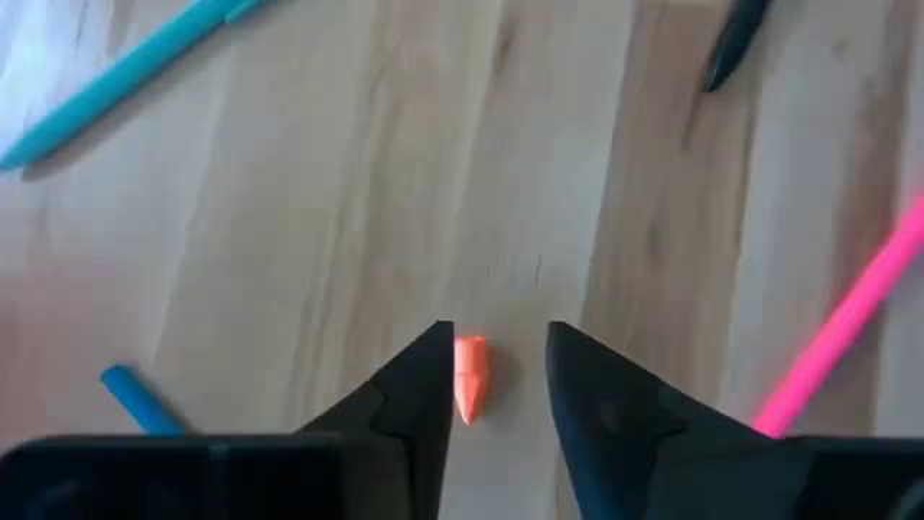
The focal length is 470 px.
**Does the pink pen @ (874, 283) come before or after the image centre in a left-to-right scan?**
after

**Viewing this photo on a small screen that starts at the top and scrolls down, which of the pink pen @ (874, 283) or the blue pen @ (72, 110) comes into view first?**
the blue pen

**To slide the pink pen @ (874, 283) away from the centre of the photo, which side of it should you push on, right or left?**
left

